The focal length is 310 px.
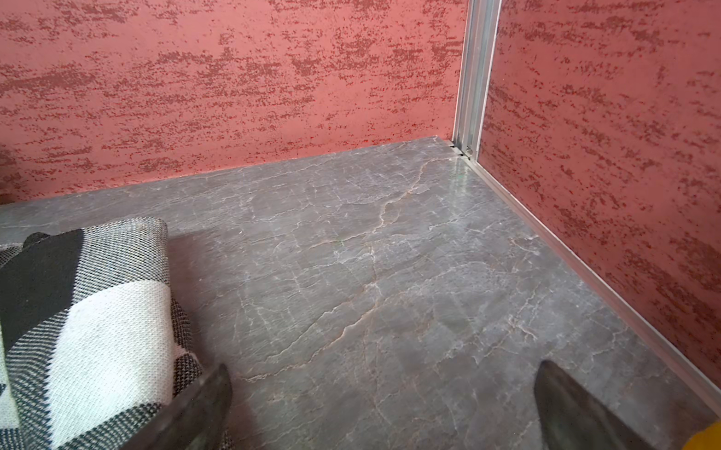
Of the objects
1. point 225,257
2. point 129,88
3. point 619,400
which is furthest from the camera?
point 129,88

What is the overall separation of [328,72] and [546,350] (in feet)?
1.287

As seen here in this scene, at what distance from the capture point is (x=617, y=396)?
19.2 centimetres

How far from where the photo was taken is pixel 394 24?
412mm

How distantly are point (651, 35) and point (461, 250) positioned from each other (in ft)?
0.728

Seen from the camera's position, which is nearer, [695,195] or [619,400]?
[619,400]

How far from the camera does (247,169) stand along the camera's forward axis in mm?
469

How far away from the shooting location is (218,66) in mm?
390

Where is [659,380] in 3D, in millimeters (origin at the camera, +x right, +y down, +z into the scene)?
(195, 94, 195)

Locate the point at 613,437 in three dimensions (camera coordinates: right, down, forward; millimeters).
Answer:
(54, 42, 65)

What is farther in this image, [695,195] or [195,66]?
[195,66]

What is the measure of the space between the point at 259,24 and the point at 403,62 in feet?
0.648

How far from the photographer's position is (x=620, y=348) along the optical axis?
213 millimetres

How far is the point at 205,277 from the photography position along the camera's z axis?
304 mm

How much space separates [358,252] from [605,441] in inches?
9.95

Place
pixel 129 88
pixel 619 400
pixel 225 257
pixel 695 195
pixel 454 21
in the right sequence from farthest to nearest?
1. pixel 454 21
2. pixel 129 88
3. pixel 225 257
4. pixel 695 195
5. pixel 619 400

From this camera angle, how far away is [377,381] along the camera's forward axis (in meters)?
0.216

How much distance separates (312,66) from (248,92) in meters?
0.092

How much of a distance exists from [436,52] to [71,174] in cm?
51.8

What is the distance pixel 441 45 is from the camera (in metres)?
0.440

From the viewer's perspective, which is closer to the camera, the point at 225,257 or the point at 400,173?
the point at 225,257

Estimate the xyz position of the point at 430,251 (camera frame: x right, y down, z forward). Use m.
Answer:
(0.070, 0.024, 0.305)

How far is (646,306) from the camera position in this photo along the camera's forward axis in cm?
27.6
